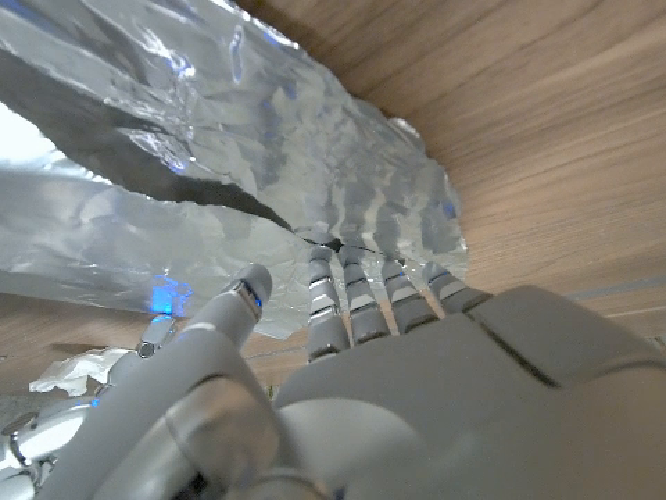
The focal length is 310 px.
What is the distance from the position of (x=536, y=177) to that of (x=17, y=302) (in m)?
0.336

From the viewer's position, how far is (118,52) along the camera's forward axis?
8.6 cm

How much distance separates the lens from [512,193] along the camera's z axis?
0.147 meters

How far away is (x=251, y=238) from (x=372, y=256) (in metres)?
0.061

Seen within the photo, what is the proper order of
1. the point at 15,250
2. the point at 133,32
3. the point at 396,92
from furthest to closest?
1. the point at 15,250
2. the point at 396,92
3. the point at 133,32

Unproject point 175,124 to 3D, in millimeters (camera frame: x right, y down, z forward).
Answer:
(-51, -37, 101)

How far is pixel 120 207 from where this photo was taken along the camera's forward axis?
0.139 meters

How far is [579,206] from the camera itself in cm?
15.7

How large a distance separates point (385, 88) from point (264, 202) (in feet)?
0.201

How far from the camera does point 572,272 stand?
221mm

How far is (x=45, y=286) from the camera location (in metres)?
0.187

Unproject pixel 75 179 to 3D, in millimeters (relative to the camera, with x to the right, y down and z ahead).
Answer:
(-104, -26, 125)

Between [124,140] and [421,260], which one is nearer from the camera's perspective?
[124,140]

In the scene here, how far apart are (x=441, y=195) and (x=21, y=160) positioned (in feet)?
0.544

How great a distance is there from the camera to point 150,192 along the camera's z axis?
125mm

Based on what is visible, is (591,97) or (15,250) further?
(15,250)

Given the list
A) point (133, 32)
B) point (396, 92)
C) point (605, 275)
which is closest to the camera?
point (133, 32)

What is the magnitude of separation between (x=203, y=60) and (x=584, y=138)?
13.9 cm

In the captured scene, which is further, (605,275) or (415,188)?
(605,275)

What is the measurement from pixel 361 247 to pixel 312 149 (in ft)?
0.184

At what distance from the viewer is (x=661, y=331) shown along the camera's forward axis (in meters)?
0.355

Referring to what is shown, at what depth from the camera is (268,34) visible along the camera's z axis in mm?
86

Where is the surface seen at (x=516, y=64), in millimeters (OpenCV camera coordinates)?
(57, -53, 98)
